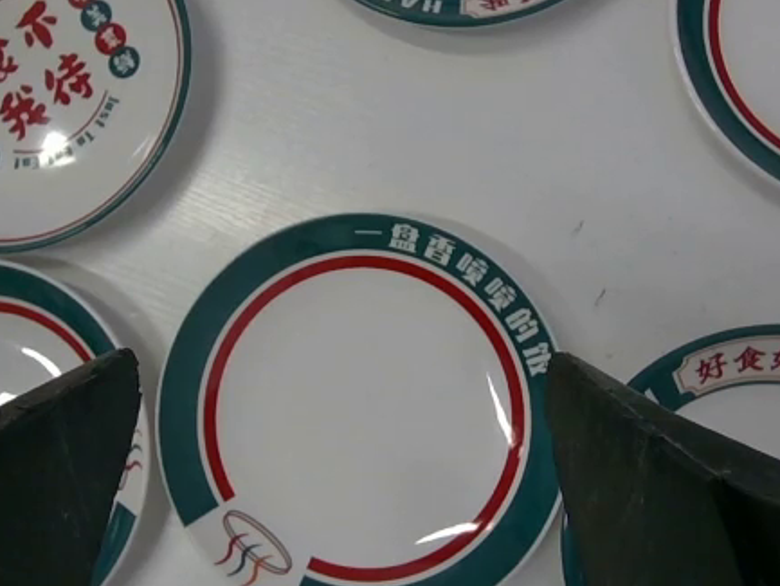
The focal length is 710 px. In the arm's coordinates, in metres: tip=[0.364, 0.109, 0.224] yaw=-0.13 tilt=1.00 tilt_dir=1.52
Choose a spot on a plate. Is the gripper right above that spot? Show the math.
Plate: at (15, 60)
Going straight down, the gripper lands at: (405, 368)
Gap right in the image ≈ -0.217 m
Gap up in the image ≈ 0.170 m
Image right, in the arm's axes = (cos(yaw), sin(yaw)) = (cos(-0.13), sin(-0.13)) = (0.992, -0.130)
Image up, in the arm's axes = (-sin(yaw), cos(yaw)) = (0.130, 0.992)
Move = gap right · image right + gap up · image up = -0.217 · (0.992, -0.130) + 0.170 · (0.130, 0.992) = (-0.193, 0.197) m
New position = tip + move = (0.364, 0.109) + (-0.193, 0.197) = (0.171, 0.306) m
Distance to move = √((-0.193)² + 0.197²) = 0.276 m
Lined up (within 0.02 m)? 0.276 ≥ 0.02, so no
